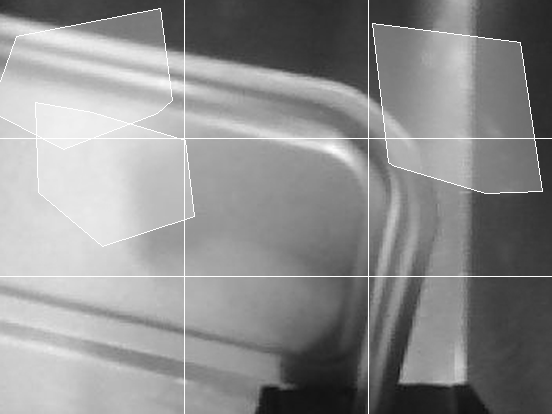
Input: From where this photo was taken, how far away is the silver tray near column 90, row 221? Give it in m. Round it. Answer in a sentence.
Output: The silver tray near column 90, row 221 sits about 0.13 m away.
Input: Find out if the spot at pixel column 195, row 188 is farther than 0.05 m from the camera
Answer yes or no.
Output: Yes.
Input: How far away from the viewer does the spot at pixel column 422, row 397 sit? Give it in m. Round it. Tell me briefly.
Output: Roughly 0.11 m from the viewpoint.
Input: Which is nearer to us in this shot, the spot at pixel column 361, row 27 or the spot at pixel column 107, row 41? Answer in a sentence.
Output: The spot at pixel column 107, row 41 is in front.
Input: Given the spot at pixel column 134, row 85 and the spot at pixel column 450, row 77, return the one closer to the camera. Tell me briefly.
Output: The spot at pixel column 134, row 85, I think.
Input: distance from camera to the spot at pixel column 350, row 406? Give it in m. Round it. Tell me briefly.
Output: Looks like 0.11 m.
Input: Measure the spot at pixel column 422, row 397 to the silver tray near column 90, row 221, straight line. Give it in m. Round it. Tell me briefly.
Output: 0.06 m or so.
